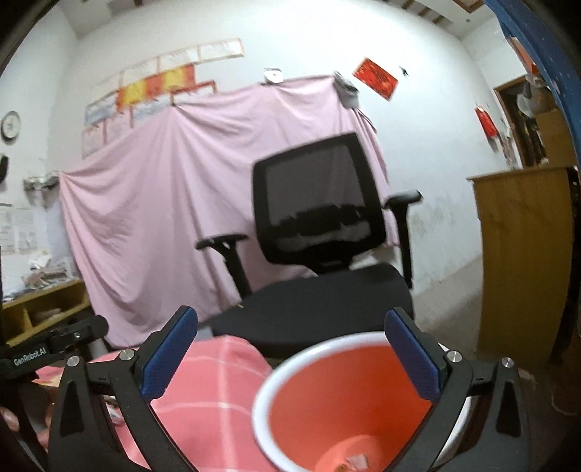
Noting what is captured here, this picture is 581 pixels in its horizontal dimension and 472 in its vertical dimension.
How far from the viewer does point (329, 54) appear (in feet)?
3.731

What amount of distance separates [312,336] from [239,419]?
0.740 feet

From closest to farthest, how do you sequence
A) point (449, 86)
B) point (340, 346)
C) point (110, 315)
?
point (340, 346) < point (110, 315) < point (449, 86)

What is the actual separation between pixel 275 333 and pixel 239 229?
684mm

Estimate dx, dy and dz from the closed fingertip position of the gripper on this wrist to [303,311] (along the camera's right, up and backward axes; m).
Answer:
(0.033, -0.123, -0.369)

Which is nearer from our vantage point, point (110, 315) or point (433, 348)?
point (433, 348)

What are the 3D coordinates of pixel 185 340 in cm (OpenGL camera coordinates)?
(-5.0, -4.8, -9.4)

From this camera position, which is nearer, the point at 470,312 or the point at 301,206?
the point at 301,206

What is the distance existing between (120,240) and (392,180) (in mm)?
1584

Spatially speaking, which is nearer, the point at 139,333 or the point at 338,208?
the point at 338,208

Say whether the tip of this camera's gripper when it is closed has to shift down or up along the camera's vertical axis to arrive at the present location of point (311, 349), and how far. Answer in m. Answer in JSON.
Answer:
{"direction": "down", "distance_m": 0.142}

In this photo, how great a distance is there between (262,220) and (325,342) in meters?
0.557

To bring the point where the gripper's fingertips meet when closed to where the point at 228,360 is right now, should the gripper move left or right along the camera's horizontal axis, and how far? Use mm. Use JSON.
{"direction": "left", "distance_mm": 96}

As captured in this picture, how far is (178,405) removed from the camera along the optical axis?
19.4 centimetres

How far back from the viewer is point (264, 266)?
1050 millimetres

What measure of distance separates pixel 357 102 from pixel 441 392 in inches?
58.09

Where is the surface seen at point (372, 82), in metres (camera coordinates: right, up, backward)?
(0.601, 1.138, -1.205)

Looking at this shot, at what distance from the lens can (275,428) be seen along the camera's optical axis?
0.213m

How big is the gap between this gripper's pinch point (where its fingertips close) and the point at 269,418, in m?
0.208

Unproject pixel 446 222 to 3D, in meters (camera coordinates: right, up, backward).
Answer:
(1.170, 0.148, -1.352)

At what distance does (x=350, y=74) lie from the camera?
3.833 ft

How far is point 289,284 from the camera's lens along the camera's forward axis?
0.711m

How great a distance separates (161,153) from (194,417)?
3.811ft

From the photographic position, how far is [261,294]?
0.661 metres

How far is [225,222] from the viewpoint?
3.373ft

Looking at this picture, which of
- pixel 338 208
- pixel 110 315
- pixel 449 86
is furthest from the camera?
pixel 449 86

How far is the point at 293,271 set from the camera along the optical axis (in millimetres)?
1074
